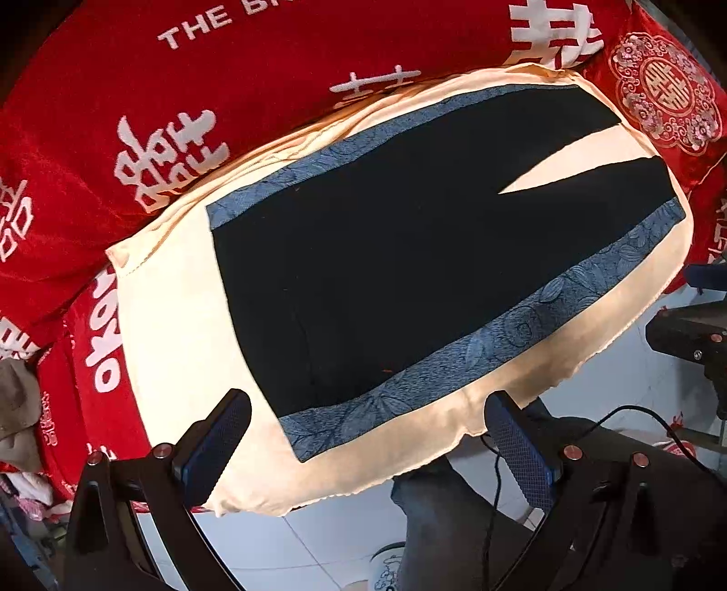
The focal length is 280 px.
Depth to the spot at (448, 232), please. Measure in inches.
12.1
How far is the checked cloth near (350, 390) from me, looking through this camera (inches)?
Not in the image
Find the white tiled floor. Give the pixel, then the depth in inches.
(318, 537), 28.8 in
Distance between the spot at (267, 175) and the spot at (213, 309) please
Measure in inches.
8.5
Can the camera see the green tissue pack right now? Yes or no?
No
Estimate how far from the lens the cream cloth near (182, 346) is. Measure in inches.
13.0
